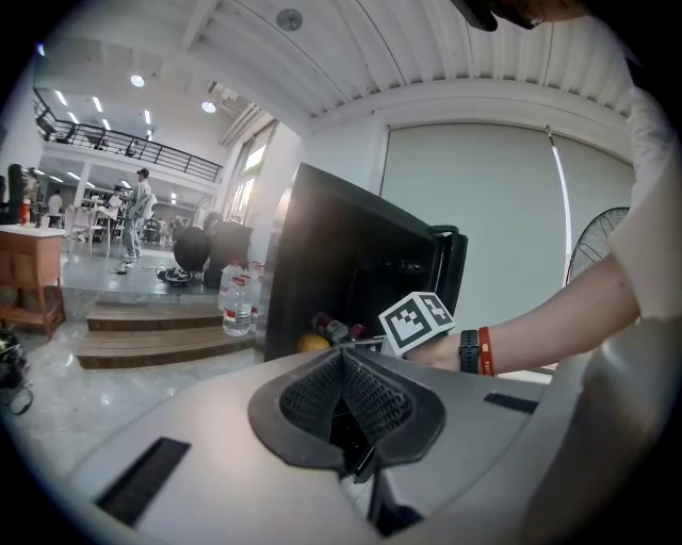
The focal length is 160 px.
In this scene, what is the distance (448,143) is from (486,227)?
3.427 feet

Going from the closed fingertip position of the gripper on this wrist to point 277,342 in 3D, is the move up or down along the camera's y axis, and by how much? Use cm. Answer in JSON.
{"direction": "down", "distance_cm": 6.1}

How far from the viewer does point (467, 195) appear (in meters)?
1.22

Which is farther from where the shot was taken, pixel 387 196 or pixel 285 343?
pixel 387 196

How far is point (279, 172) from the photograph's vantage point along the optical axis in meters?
2.52

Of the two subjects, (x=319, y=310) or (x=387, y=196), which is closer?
(x=319, y=310)

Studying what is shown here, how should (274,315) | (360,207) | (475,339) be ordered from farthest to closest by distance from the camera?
1. (360,207)
2. (274,315)
3. (475,339)

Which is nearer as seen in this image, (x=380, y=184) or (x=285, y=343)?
(x=285, y=343)

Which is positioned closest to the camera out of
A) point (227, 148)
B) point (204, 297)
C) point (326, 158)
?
point (204, 297)

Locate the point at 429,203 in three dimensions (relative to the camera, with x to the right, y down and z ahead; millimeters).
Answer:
(877, -671, 1418)

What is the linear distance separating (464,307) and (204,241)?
3.02m

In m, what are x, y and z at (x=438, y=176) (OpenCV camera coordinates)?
(0.995, -0.981, 1.372)

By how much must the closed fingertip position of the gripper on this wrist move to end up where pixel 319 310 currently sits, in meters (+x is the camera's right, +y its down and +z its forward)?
(-0.094, 0.096, 0.485)

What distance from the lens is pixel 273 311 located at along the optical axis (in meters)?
0.22

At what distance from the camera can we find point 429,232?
370 millimetres

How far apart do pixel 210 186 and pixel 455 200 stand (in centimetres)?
819.6

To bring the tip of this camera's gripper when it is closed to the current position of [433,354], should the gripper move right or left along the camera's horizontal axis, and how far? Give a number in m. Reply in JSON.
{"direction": "right", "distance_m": 0.110}

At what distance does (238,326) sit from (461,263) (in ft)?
5.80

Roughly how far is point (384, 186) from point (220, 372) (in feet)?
8.02

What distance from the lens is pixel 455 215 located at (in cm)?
128.3

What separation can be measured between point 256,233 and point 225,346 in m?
2.12

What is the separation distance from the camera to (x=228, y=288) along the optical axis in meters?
1.48

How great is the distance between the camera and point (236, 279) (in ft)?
4.54

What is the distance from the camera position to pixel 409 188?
1.54m

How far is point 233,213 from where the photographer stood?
174.91 inches

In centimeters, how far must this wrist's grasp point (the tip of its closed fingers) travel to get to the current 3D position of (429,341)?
14.0

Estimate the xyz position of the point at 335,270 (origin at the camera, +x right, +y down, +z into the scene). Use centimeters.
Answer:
(-2.5, -0.1, 60.7)
